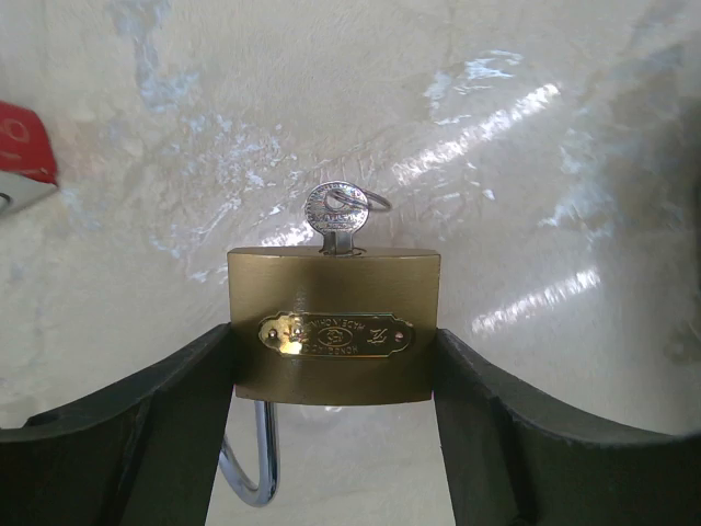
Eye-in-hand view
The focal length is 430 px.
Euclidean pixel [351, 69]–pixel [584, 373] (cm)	18.5
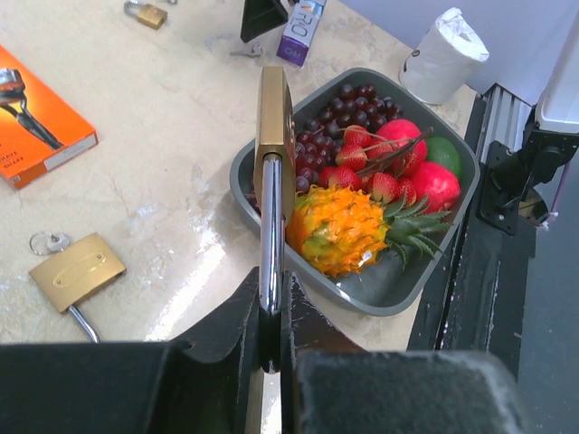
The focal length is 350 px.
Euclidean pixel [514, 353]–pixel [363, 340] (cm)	21.8
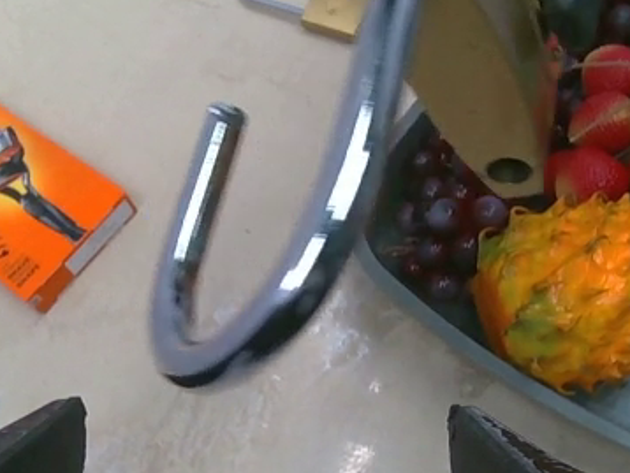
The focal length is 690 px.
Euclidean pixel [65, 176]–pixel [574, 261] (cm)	33.6
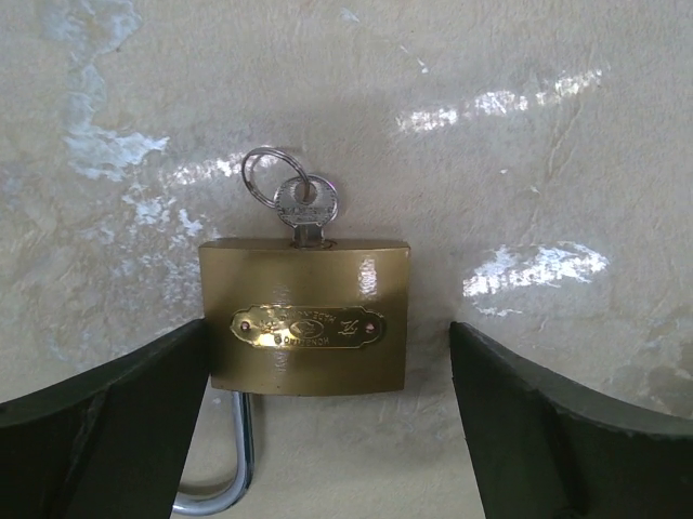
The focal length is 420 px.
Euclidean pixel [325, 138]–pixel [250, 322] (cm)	6.3
